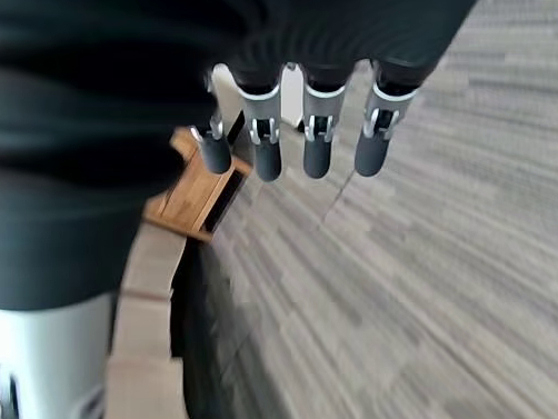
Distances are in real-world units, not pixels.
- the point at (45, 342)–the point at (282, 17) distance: 92 mm
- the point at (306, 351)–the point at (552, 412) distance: 480 mm
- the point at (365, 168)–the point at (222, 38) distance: 119 mm
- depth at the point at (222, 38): 64 mm
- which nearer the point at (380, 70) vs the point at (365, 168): the point at (380, 70)
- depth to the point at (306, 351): 826 mm
